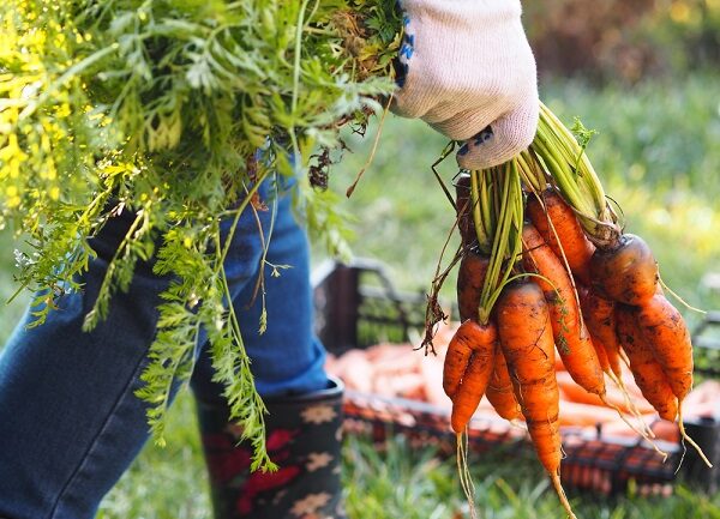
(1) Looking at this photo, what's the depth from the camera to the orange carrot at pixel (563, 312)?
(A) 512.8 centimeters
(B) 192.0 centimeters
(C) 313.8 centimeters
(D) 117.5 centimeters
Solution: D
